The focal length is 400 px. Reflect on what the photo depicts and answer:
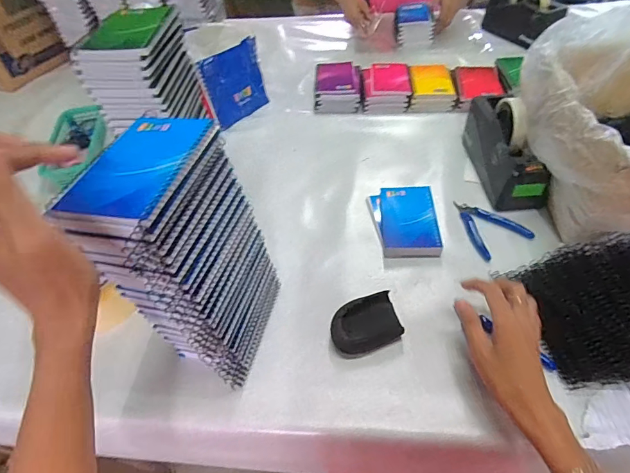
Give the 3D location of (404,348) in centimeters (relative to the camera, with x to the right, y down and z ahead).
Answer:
(10.8, 13.5, 47.4)

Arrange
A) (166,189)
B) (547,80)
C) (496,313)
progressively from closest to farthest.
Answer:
(166,189), (496,313), (547,80)

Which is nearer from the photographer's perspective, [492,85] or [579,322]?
[579,322]

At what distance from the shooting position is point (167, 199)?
11.82 inches

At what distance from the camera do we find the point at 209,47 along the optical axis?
861 millimetres

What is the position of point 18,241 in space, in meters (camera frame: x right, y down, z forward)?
(-0.170, 0.003, 0.233)

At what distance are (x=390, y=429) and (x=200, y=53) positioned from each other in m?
0.799

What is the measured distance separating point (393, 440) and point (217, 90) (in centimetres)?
65.5

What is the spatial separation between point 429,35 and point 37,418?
1.037 metres

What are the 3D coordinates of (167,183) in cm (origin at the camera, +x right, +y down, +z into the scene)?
(-11.1, -4.0, 30.5)

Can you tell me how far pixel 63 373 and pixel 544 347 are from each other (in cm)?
46.8

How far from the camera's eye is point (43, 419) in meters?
0.255

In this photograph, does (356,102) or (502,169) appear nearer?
(502,169)

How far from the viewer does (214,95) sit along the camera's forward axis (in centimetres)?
75.3

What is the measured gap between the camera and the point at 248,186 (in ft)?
2.237

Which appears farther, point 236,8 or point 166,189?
point 236,8

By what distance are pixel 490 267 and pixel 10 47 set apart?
1.086 meters

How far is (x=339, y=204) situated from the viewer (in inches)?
25.81

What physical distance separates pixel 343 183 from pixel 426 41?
1.708 ft

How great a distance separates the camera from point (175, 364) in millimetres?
495

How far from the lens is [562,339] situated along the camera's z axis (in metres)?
0.440

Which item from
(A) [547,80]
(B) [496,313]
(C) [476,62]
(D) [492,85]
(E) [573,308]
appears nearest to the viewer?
(B) [496,313]

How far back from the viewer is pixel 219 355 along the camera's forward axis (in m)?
0.418
